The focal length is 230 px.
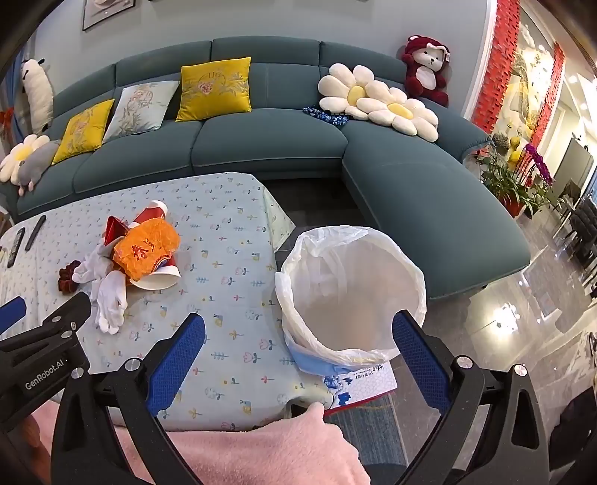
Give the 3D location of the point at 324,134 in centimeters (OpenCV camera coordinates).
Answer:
(11.4, -53.3, 96.8)

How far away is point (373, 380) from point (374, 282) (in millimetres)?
255

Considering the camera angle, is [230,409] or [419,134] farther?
[419,134]

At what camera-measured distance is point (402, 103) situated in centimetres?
117.2

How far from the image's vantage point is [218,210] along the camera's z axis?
1.593 ft

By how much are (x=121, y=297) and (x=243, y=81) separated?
1.261 metres

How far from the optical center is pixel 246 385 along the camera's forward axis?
266mm

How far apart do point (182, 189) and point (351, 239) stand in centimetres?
44.0

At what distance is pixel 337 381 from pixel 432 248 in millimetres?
426

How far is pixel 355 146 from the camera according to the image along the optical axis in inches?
37.05

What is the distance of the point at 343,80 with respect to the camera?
3.787 feet

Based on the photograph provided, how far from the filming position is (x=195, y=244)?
1.368ft

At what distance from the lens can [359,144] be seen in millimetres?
935

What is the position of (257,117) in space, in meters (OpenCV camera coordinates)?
(-0.212, -0.663, 1.001)

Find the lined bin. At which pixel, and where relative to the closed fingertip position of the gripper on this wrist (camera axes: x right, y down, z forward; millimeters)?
(351, 291), offset (119, 59, 397)

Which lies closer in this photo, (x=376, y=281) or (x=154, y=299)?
(x=154, y=299)

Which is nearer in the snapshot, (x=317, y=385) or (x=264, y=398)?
(x=264, y=398)

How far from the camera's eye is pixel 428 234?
581 mm
